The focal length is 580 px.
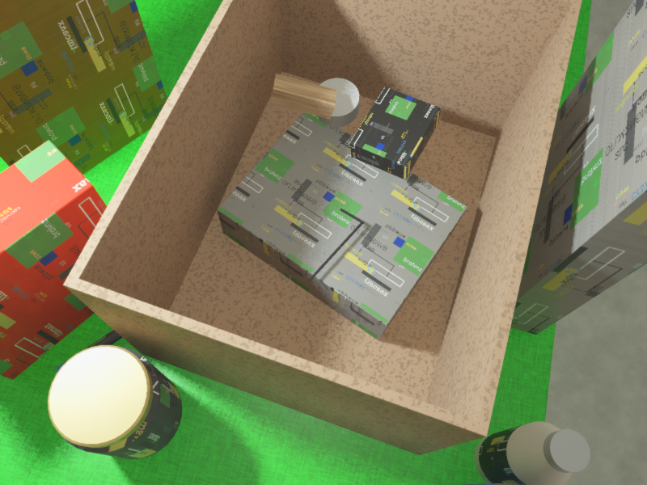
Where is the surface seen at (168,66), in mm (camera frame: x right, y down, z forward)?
(-200, -227, 745)

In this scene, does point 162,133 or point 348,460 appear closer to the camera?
point 162,133

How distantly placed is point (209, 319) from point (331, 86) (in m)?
0.29

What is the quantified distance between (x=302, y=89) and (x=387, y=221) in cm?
16.3

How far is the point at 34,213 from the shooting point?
44.8cm

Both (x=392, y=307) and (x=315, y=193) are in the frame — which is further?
(x=315, y=193)

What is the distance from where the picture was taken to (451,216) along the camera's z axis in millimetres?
604

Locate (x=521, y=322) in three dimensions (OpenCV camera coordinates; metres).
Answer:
(0.207, 0.083, 0.603)

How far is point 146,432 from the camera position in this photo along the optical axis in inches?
18.63

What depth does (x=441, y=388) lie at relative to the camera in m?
0.53

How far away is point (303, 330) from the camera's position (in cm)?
61.2

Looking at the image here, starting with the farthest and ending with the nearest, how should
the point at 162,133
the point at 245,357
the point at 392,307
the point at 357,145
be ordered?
the point at 357,145 > the point at 392,307 > the point at 162,133 > the point at 245,357

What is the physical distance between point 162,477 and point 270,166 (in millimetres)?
329

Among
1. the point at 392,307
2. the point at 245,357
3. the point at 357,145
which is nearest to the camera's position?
the point at 245,357

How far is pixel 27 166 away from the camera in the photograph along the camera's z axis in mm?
464

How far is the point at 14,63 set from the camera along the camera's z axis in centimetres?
50.5

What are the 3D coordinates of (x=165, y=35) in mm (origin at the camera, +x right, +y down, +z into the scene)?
(-210, -275, 765)

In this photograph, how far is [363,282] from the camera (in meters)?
0.57

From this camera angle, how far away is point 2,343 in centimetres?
52.1

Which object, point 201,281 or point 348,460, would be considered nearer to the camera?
point 348,460

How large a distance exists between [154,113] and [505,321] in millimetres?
486

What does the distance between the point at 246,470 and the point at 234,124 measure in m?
0.35

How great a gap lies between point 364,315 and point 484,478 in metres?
0.20
